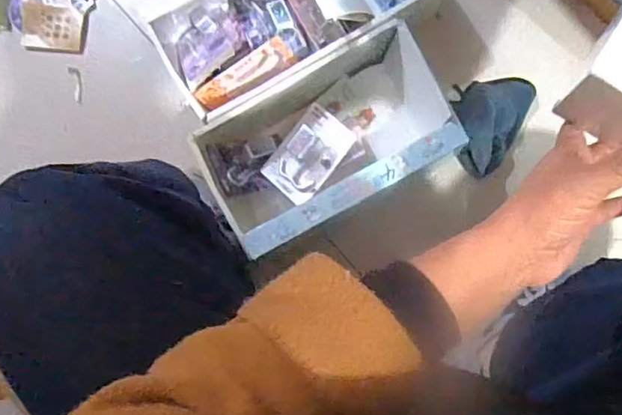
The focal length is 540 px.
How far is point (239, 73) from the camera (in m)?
0.745
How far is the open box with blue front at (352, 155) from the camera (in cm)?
74.9
